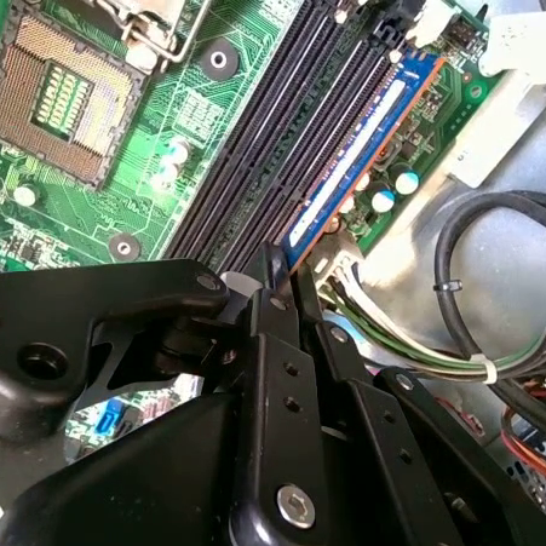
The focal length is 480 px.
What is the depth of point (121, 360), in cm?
9.7
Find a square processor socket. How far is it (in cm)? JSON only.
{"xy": [61, 97], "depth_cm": 15.3}
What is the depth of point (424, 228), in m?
0.191
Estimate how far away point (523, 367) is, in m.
0.150
